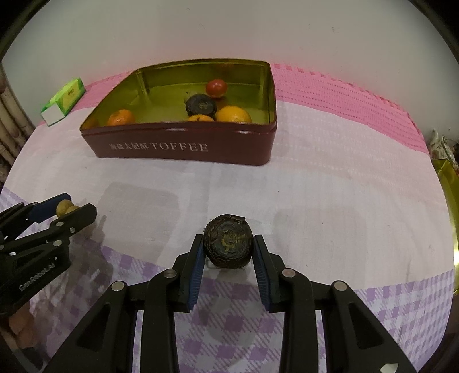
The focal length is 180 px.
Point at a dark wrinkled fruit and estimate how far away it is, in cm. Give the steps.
Pixel: (228, 237)
Opposite edges: (228, 214), (228, 268)
Span in pixels = 268 - 214 = 54 px
Actual span ~ 3.5 cm
Depth = focal length * actual span / span in pixels = 180 * 3.5 / 54 = 11.7 cm
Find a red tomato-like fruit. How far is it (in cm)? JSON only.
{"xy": [215, 88], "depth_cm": 21.5}
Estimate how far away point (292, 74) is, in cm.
27.6
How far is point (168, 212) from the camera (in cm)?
15.3
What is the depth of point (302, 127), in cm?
20.3
